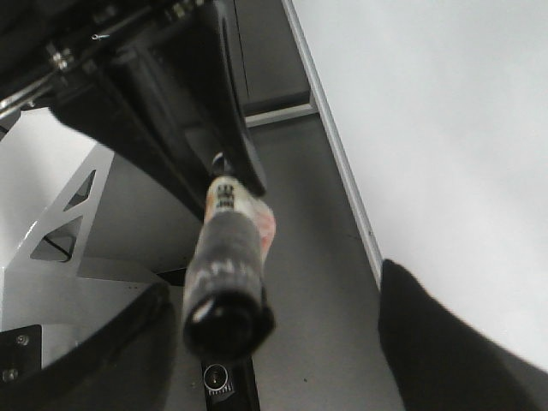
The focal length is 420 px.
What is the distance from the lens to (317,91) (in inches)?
21.53

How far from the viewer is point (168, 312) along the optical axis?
0.351 feet

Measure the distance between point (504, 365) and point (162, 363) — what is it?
0.240 feet

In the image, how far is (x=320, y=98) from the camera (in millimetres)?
540

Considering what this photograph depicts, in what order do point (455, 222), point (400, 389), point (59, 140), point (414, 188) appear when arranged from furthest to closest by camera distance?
point (59, 140) > point (414, 188) > point (455, 222) > point (400, 389)

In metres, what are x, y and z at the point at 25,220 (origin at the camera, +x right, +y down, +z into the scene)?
(-0.265, 0.027, 0.458)

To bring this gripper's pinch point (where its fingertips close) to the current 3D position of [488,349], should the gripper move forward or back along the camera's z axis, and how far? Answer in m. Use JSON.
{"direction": "back", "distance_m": 0.040}

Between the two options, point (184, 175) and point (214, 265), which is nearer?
point (214, 265)

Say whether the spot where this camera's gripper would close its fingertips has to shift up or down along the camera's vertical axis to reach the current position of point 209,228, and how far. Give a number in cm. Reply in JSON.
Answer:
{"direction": "up", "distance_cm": 2.2}

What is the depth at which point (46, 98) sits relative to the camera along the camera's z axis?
0.14 meters

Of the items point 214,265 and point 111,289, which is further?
point 111,289

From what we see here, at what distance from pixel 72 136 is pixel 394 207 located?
0.35 m

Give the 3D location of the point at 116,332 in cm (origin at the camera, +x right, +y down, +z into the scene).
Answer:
(-3.1, 2.7, 8.5)

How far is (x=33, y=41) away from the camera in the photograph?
131mm

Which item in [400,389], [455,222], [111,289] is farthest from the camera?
[111,289]

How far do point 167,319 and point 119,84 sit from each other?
0.266 ft

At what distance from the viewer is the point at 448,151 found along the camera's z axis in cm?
38.0

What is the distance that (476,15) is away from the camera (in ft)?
1.18

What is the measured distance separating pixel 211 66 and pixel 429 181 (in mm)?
307

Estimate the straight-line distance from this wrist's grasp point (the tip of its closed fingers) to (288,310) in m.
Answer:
1.01

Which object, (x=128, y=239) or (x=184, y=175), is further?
(x=128, y=239)

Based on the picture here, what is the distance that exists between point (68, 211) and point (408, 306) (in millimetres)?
465

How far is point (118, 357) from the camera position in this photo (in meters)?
0.08

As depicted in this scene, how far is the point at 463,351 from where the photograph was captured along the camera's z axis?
75 mm

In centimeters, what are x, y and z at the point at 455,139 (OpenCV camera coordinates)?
(16.2, -5.0, 37.4)

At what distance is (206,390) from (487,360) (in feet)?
2.92

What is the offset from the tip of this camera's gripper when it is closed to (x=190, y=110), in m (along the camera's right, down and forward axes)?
(-0.032, -0.062, 0.034)
